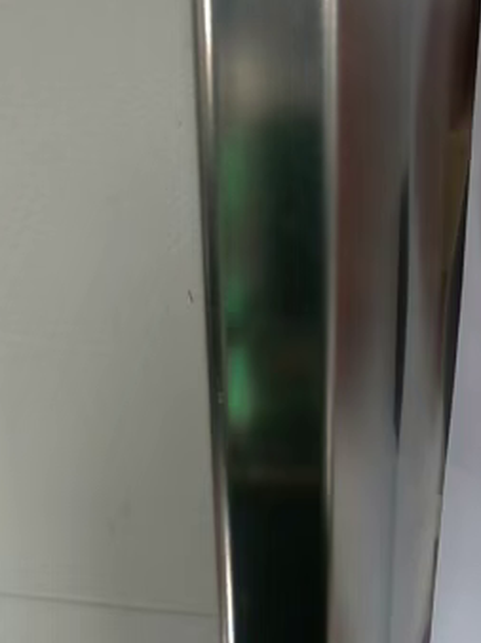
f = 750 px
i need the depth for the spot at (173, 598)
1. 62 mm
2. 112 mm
2

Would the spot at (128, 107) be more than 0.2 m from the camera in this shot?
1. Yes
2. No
2

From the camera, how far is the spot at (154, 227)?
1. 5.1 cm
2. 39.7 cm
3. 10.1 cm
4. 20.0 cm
3

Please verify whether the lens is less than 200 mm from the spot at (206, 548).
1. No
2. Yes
2

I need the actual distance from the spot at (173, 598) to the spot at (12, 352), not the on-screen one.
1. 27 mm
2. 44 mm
2

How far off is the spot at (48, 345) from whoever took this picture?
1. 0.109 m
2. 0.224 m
1

